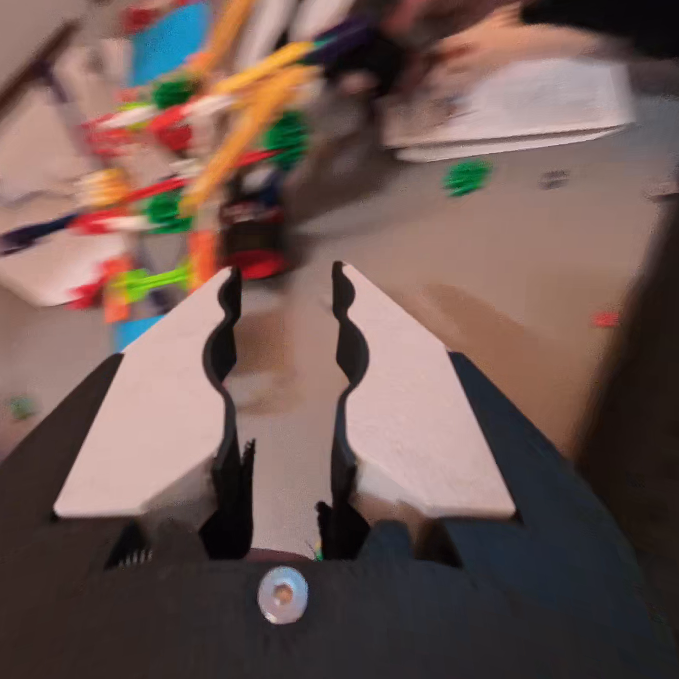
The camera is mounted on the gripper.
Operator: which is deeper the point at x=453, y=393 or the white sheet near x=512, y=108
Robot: The white sheet near x=512, y=108
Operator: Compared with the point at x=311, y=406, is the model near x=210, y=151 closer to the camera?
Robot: Yes
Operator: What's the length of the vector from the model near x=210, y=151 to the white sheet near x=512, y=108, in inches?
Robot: 8.8in
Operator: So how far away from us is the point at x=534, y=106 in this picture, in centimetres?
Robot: 29.0cm
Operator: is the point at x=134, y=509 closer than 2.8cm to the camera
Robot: No
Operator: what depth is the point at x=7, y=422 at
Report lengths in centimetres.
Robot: 23.8cm
